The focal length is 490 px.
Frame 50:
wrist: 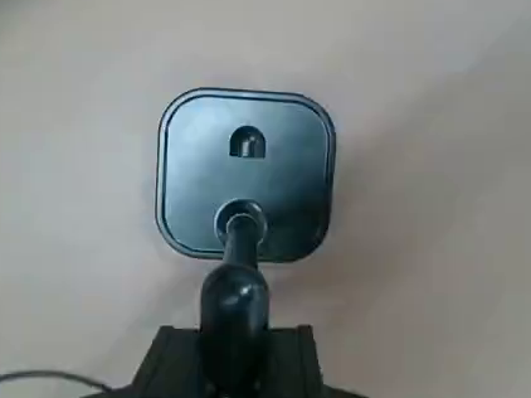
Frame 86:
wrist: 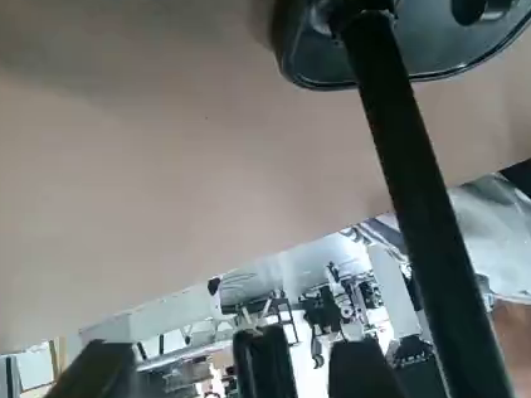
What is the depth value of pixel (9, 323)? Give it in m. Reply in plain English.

0.647 metres or so.

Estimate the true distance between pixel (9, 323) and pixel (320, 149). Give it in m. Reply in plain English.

Close to 0.519 metres.

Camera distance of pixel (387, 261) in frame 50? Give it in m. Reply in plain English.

0.373 metres.

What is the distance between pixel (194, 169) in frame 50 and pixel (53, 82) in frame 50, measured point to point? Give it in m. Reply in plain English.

Best guess: 0.122 metres.

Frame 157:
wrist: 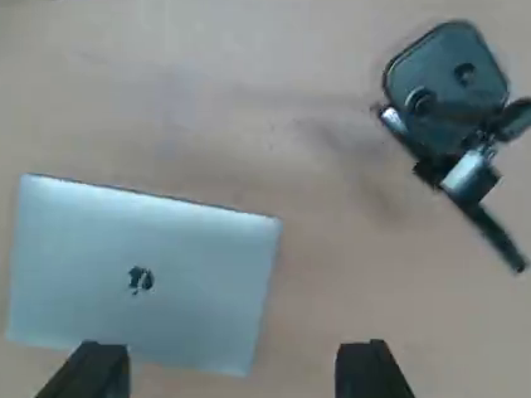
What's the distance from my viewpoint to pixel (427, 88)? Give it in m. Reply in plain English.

About 0.551 metres from the camera.

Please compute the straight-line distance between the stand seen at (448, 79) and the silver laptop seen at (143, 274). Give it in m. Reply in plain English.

I'd say 0.422 metres.

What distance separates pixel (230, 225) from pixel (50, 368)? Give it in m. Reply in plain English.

It's about 0.298 metres.

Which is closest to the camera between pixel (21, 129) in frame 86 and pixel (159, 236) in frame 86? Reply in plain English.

Pixel (21, 129) in frame 86, by the look of it.

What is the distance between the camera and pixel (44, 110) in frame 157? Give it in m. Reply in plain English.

I'd say 0.550 metres.

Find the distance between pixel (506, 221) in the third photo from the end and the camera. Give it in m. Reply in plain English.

Pixel (506, 221) in the third photo from the end sits about 0.374 metres away.

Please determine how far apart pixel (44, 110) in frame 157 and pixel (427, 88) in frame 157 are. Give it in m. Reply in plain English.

Close to 0.434 metres.

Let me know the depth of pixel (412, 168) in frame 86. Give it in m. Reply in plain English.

It's about 0.162 metres away.

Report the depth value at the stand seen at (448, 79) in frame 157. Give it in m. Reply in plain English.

Roughly 0.549 metres.

